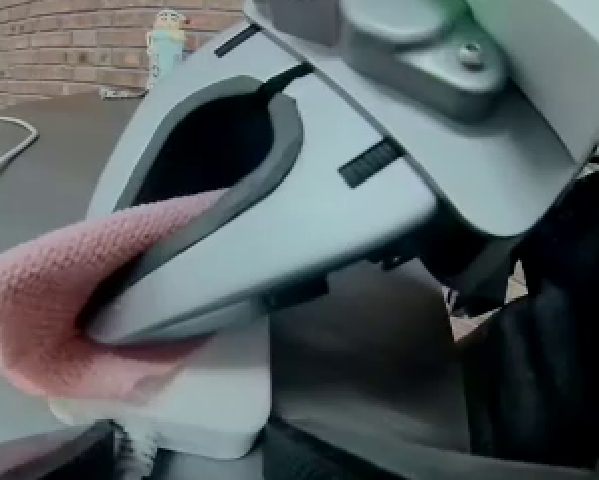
From pixel <210, 59>, how far is pixel <245, 349>? Report lengths in m. No need to be exact. Digits only.
0.12
From pixel <61, 85>, how far is pixel <208, 99>? Report lengths in m. No need to be exact. Digits only.
1.25
From pixel <164, 91>, how far is pixel <138, 297>? Report lengths in m. No need to be exact. Digits only.
0.08
Let me know the depth of pixel <245, 349>. Report lengths in m. No need to be exact. Digits only.
0.11
